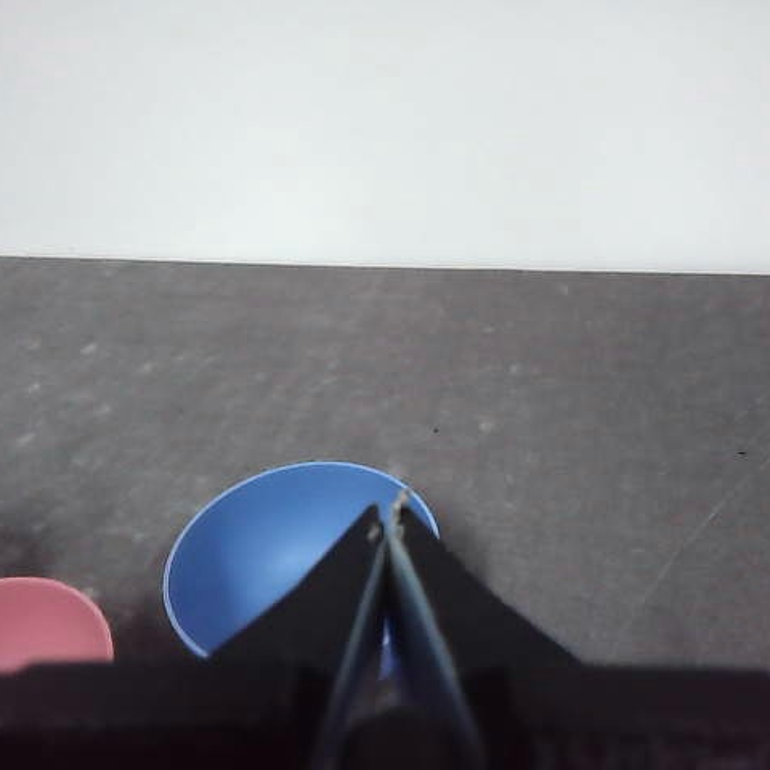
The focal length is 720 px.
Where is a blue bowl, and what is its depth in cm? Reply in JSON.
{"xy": [267, 530], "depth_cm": 44.7}
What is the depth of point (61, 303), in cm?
80.1
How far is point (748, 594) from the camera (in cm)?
43.2
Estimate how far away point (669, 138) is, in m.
0.705
